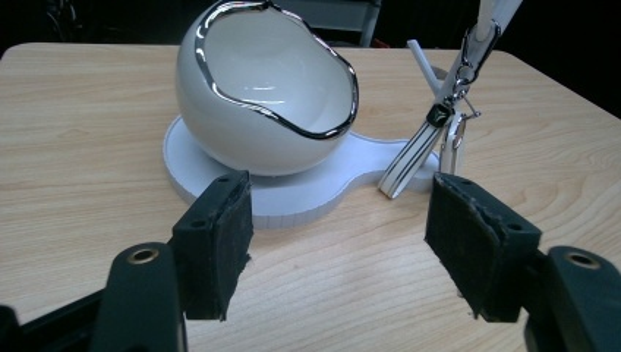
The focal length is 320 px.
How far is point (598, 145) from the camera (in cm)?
42.0
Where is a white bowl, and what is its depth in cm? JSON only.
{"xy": [268, 84], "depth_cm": 28.0}
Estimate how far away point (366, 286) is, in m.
0.219
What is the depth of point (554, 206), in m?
0.315
